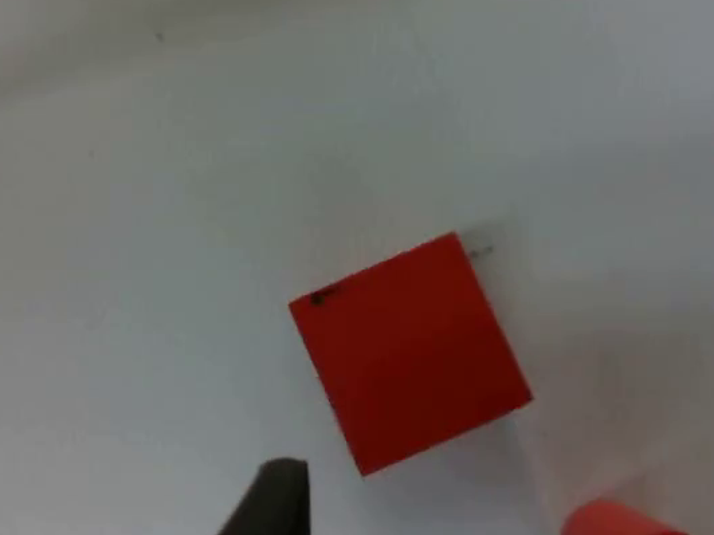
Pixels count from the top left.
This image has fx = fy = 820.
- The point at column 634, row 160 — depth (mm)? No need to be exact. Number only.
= 275
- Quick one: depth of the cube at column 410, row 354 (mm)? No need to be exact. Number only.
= 212
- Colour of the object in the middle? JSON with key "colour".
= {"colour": "red"}
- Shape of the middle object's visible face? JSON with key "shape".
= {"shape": "square"}
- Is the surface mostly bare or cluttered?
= Mostly bare
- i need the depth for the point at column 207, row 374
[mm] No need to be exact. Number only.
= 260
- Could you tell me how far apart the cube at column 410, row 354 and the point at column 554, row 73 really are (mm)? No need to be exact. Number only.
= 123
